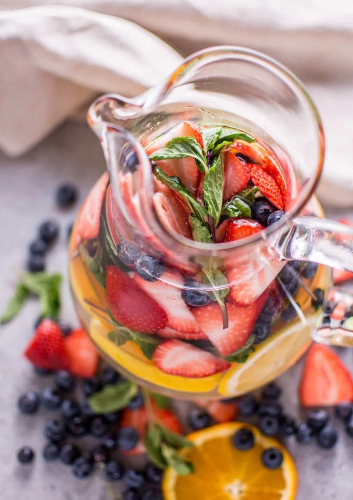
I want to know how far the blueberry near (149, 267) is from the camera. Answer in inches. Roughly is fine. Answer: 17 in.
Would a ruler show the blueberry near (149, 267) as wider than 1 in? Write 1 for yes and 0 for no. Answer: 0
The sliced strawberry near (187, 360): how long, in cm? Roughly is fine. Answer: 4 cm.
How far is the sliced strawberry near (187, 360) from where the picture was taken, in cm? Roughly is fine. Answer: 48 cm.
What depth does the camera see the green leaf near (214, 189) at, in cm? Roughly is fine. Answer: 45 cm.
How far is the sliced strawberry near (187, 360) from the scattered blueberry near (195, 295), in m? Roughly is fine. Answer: 0.05 m.
